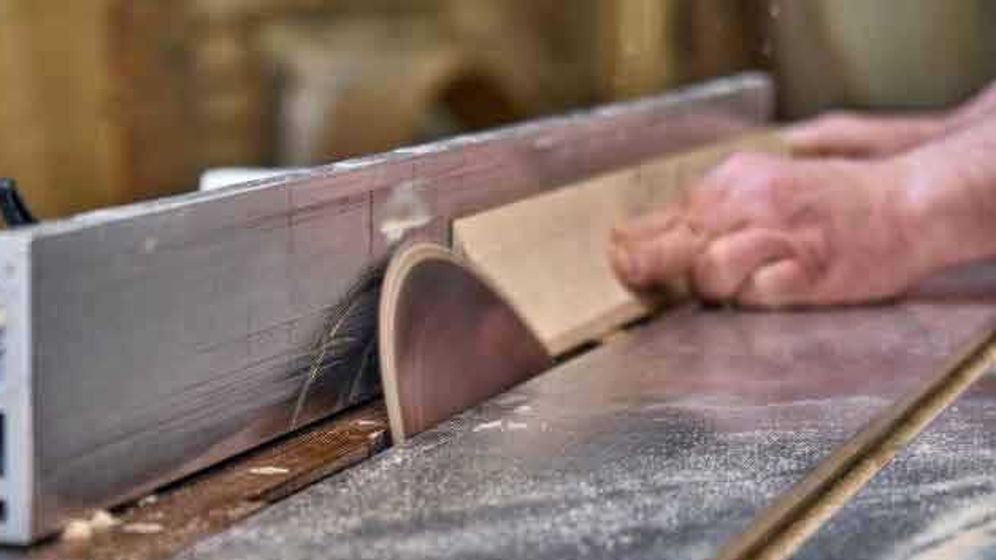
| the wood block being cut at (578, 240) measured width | 0.3 feet. |
